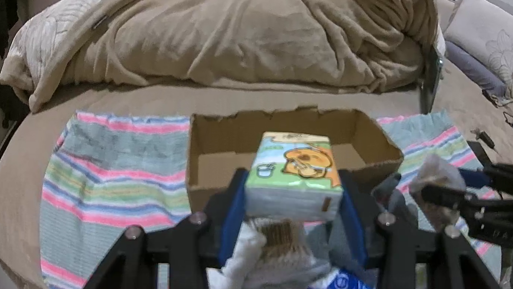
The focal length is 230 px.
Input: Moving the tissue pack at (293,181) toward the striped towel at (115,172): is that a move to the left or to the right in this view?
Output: left
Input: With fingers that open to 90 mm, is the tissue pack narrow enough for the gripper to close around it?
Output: Yep
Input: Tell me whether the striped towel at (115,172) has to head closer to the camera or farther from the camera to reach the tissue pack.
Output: closer
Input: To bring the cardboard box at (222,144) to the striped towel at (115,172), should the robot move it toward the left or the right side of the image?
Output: left
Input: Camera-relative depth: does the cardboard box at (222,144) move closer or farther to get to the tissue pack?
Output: closer
